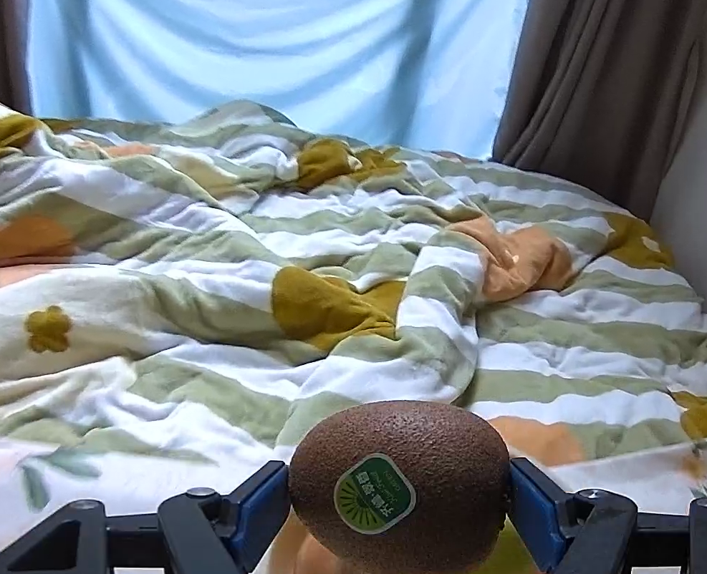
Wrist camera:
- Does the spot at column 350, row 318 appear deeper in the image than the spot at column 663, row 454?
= yes
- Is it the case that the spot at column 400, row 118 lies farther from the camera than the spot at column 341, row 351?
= yes
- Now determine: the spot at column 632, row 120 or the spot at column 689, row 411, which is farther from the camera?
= spot at column 632, row 120
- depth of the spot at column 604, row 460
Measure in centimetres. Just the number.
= 35.8
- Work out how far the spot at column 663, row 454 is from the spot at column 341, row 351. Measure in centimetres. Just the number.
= 36.2
